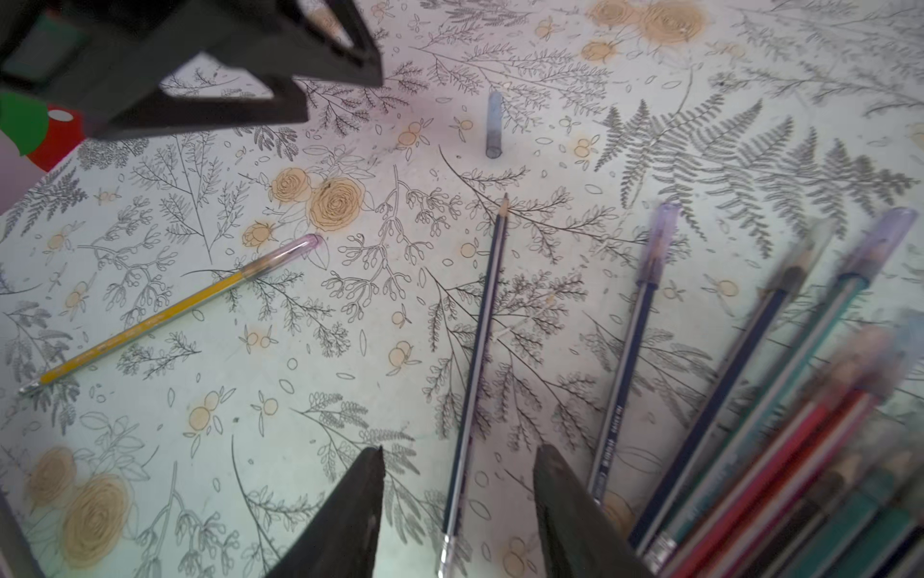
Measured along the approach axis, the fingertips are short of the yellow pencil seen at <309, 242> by 13 centimetres.
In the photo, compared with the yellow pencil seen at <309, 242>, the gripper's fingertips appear lower.
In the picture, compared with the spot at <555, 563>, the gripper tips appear higher.
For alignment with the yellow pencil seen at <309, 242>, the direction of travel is left.
